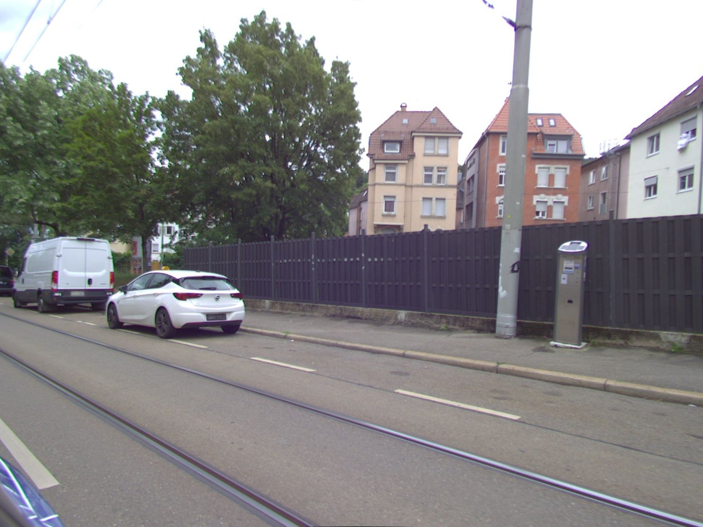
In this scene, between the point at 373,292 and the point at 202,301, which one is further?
the point at 373,292

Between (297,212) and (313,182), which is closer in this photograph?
(313,182)

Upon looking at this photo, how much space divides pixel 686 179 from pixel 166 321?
29.0m

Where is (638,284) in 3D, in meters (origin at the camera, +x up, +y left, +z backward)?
(-0.33, -4.71, -7.09)

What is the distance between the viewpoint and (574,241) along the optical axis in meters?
7.52

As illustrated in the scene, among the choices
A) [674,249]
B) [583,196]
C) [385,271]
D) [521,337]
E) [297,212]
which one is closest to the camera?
[674,249]

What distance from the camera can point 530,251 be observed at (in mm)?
8255

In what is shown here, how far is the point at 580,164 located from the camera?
42.1 meters

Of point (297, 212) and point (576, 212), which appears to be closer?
point (297, 212)

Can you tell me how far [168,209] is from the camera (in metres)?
22.9

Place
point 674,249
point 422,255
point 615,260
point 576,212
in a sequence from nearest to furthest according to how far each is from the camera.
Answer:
point 674,249 < point 615,260 < point 422,255 < point 576,212

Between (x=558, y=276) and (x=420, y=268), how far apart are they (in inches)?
118

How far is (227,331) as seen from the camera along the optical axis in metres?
10.3

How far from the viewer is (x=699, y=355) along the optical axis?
624 centimetres

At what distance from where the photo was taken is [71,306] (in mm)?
16401

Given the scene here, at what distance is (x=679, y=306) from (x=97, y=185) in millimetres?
28068

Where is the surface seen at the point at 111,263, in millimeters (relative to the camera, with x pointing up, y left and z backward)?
(-10, 8845, -16360)

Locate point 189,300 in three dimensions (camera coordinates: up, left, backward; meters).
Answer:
(-0.74, 3.34, -9.14)

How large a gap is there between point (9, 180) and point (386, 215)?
29396 millimetres

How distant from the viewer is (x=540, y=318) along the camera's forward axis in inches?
323

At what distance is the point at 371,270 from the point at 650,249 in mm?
5870

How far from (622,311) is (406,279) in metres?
4.45

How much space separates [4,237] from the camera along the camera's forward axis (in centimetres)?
5107
